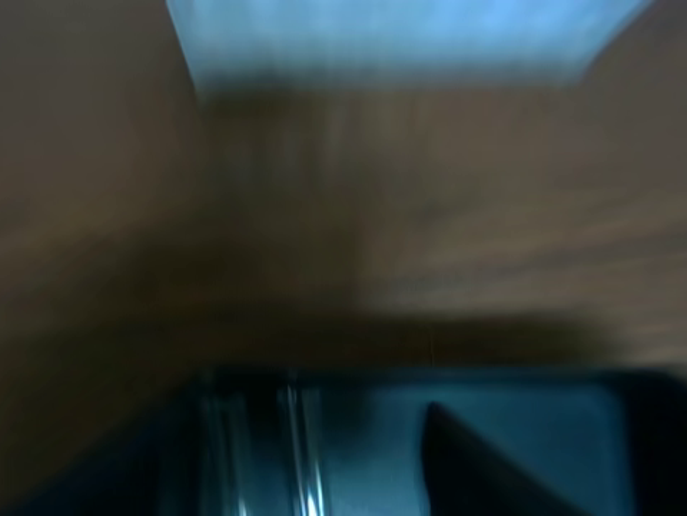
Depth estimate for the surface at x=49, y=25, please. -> 21.7 cm
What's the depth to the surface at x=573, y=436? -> 20.1 cm
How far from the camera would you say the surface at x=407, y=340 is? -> 20.5 cm
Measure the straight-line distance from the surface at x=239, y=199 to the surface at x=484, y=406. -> 13.9 cm
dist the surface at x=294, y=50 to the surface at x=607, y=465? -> 21.3 cm
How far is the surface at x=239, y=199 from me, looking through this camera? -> 21.1 cm
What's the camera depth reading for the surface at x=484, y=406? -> 20.1 cm
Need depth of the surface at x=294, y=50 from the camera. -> 19.7 cm
